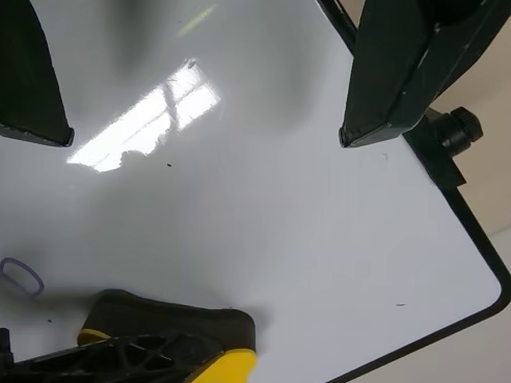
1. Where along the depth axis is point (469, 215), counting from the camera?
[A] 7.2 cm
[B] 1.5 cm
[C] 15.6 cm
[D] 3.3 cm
C
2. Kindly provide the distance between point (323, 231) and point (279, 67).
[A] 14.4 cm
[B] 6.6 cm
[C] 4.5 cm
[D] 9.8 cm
B
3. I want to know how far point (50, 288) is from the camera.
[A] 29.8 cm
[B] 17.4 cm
B
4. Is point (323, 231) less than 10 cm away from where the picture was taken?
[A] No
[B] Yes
A
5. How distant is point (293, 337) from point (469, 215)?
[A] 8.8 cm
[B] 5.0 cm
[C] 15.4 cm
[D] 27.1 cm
A
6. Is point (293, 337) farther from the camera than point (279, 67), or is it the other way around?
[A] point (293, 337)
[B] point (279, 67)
A
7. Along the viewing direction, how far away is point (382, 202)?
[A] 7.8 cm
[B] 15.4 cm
B
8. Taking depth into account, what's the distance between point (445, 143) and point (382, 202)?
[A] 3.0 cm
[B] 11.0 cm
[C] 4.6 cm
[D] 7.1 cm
A
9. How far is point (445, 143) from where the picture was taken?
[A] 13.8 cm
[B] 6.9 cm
A
